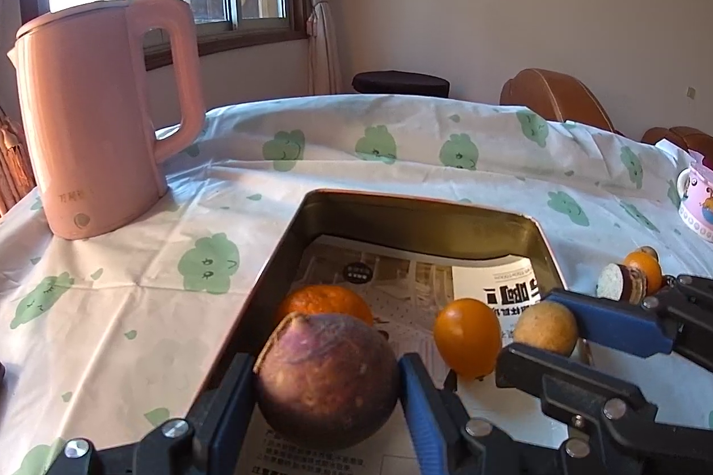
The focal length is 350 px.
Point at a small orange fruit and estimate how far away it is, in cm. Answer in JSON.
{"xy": [467, 336], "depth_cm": 14.8}
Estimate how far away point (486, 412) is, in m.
0.142
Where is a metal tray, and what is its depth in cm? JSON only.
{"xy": [416, 203], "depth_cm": 20.7}
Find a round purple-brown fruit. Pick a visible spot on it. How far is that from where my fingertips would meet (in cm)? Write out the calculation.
Where the fingertips would meet: at (326, 364), depth ≈ 13.1 cm
Round purple-brown fruit: at (327, 382), depth ≈ 9.5 cm
Forward = object depth - fingertip depth = 9.5 - 13.1 = -3.6 cm
Right of the fingertips ≈ 0.0 cm
Down from the fingertips ≈ -0.4 cm
Distance = sqrt(forward^2 + right^2 + down^2) = sqrt((-3.6)^2 + 0.0^2 + (-0.4)^2) = 3.6 cm
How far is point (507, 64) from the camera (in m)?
1.806
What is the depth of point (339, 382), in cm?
9.5
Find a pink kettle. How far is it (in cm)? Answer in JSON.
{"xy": [101, 117], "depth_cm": 23.0}
